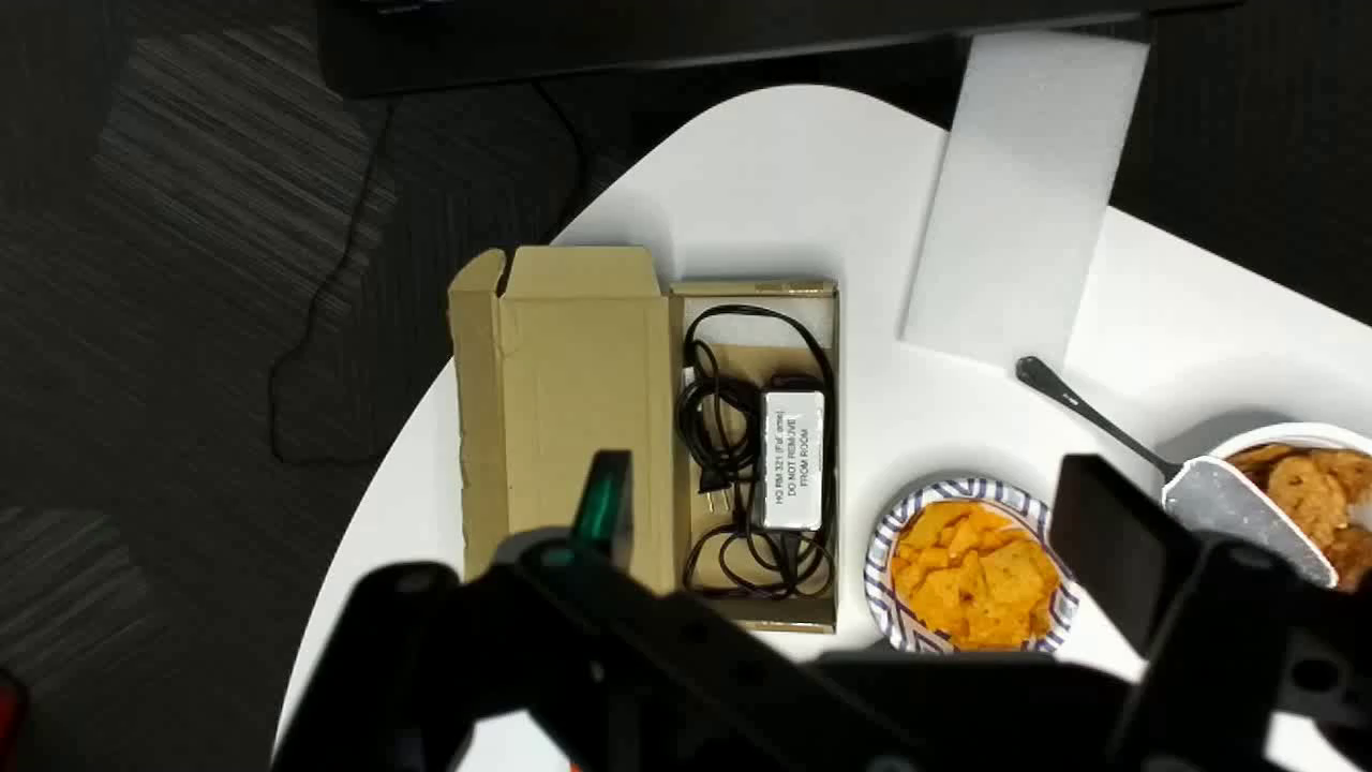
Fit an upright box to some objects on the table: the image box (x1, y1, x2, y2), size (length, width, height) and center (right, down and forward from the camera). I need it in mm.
- white foam sheet: [903, 32, 1147, 368]; [227, 114, 16]; [236, -130, 561] mm

